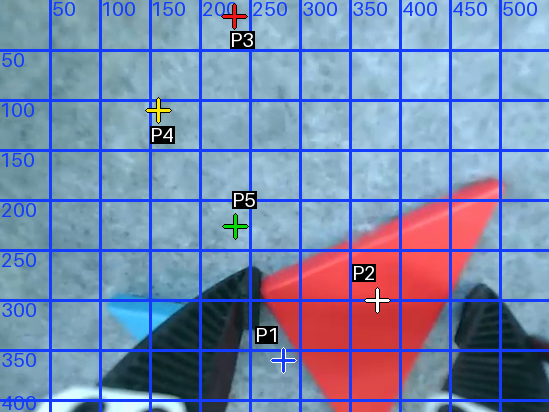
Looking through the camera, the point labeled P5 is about 4.4 in away.
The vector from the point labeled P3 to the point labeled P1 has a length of 4.0 in.
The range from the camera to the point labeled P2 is 4.1 in.
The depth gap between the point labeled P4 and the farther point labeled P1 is 0.9 in.
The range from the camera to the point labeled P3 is 3.6 in.
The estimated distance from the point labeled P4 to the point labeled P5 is 1.5 in.
